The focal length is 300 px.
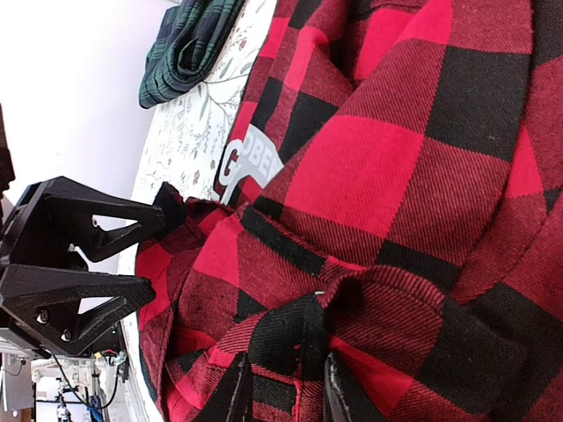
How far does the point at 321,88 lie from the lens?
12.6 cm

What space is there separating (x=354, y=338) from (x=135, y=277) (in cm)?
10.0

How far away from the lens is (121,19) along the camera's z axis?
523 mm

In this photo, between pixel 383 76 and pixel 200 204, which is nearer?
pixel 383 76

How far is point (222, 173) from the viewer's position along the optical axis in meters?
0.227

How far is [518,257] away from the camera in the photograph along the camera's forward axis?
71 millimetres

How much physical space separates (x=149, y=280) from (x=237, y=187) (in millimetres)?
89

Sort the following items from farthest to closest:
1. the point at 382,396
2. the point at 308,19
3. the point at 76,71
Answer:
the point at 76,71, the point at 308,19, the point at 382,396

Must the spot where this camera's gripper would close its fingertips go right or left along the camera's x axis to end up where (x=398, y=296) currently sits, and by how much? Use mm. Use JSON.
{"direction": "right", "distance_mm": 30}

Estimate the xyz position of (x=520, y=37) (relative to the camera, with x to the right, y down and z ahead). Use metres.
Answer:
(0.080, -0.058, 0.068)

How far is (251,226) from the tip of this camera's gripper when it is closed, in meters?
0.051

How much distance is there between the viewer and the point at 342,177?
0.098 meters

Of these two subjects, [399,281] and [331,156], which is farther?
[331,156]

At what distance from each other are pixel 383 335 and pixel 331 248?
0.117ft

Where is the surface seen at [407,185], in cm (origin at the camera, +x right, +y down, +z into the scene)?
(4.0, -0.7, 9.0)

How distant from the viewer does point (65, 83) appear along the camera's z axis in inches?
19.81

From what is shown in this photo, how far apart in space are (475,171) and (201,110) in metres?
0.321

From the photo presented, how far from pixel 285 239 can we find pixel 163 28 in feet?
1.757

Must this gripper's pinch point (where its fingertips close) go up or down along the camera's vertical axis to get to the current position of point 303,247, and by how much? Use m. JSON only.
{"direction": "up", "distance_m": 0.039}

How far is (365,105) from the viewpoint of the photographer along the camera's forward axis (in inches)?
3.93

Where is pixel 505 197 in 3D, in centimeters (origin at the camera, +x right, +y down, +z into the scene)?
(6.9, -0.4, 7.5)

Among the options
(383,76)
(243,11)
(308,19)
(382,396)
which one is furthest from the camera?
(243,11)

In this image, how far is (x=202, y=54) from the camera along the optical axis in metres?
0.328

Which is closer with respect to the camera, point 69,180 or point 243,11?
point 69,180

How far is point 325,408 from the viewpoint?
0.069 m

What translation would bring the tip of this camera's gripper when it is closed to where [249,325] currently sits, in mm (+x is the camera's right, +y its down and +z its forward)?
(-13, -11, 8)

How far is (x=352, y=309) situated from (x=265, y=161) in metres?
0.114
